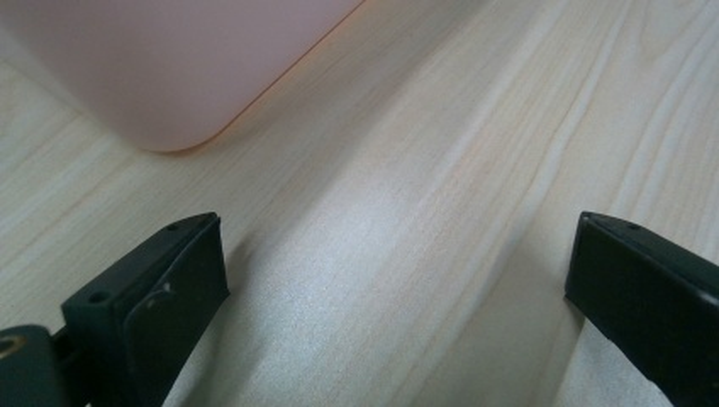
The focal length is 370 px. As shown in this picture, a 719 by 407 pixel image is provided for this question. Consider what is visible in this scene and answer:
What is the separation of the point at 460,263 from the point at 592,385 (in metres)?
0.042

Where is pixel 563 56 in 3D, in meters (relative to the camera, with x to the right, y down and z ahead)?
(0.081, -0.058, 0.145)

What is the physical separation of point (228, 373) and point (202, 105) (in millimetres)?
80

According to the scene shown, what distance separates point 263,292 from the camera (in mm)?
99

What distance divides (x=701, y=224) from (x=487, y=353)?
0.080 m

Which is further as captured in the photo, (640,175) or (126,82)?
(640,175)

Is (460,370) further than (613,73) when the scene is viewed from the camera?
No

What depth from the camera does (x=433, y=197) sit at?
11.9 cm

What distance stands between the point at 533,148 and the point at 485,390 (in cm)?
7.9

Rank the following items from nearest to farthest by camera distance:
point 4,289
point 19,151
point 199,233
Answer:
point 199,233
point 4,289
point 19,151

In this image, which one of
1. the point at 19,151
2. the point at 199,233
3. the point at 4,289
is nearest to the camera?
the point at 199,233

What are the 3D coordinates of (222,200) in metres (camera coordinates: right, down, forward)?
(-0.044, -0.001, 0.119)

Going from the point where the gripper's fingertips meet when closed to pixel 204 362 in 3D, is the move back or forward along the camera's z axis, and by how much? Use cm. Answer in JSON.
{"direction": "back", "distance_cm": 2.8}

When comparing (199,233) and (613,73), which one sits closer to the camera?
(199,233)

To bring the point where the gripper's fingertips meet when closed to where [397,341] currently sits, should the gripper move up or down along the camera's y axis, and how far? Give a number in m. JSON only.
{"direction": "down", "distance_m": 0.030}

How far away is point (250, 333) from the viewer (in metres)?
0.090

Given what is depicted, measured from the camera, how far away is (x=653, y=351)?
6.8cm

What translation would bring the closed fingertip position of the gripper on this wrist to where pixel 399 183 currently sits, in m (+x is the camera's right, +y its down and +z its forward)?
(0.003, -0.014, 0.008)

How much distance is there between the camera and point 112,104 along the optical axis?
0.340 ft

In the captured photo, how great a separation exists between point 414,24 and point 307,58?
0.048m

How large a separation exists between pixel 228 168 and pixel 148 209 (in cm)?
2.8

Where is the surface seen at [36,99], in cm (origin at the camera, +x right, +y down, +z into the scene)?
(-12.3, -4.0, 13.9)

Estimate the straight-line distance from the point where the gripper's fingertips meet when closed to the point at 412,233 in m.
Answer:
0.007

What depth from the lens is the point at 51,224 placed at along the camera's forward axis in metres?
0.116

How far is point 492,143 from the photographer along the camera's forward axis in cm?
12.7

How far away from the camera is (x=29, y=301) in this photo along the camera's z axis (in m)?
0.106

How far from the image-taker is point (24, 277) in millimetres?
109
